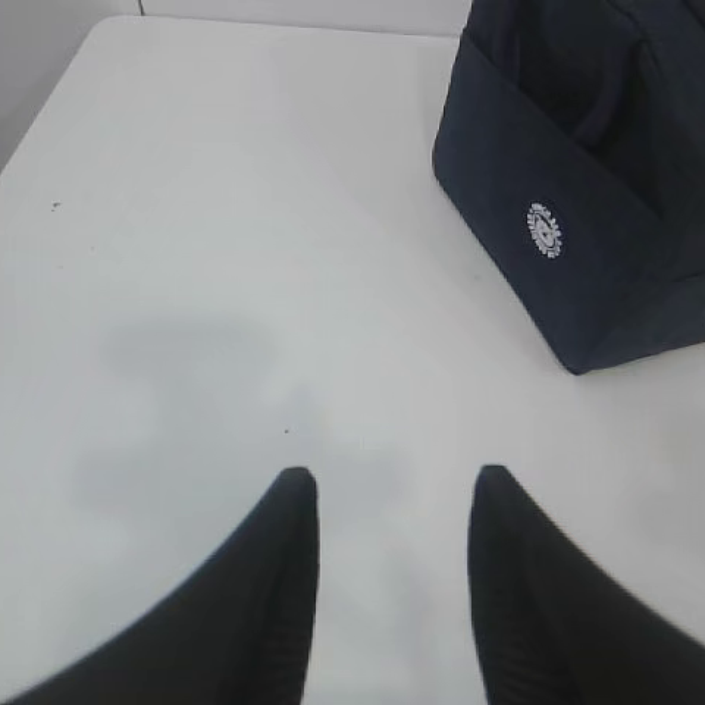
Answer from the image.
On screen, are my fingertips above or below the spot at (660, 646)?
above
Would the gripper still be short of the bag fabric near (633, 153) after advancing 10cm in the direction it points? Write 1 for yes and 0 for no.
1
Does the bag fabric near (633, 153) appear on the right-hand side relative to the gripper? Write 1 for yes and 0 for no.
1
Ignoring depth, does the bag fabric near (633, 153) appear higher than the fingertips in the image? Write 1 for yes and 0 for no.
1
